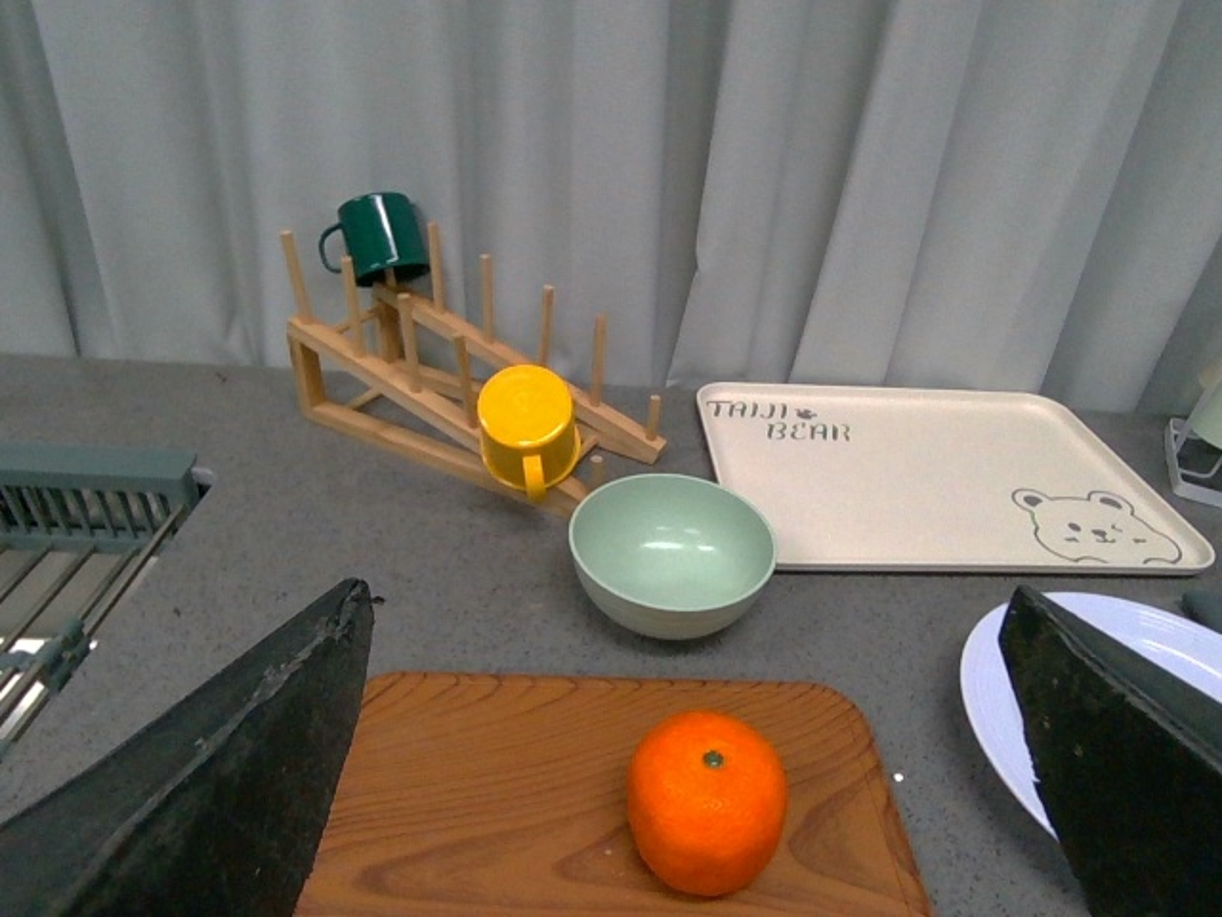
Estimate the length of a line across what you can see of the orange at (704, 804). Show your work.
True span ~ 7.0 cm
Edge pixels: (627, 804), (787, 804)
Span in pixels = 787 - 627 = 160 px
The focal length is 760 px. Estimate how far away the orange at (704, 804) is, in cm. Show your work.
Distance = focal length * true span / span in pixels = 760 * 7.0 / 160 = 33.2 cm
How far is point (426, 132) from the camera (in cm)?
66.2
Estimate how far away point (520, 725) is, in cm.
42.0
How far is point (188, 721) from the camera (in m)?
0.07
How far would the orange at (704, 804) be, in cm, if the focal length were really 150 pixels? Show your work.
Distance = focal length * true span / span in pixels = 150 * 7.0 / 160 = 6.6 cm
